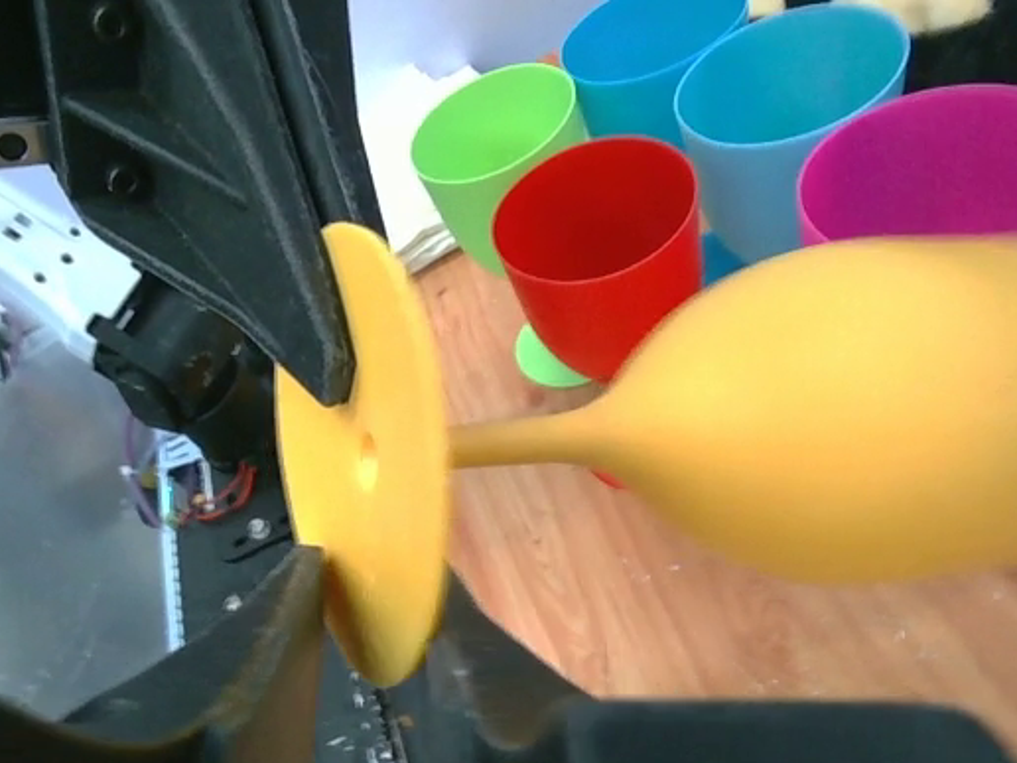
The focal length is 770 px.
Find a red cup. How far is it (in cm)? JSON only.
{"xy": [596, 231], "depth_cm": 35.2}
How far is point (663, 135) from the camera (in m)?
0.356
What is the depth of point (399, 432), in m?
0.110
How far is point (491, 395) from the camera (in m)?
0.495
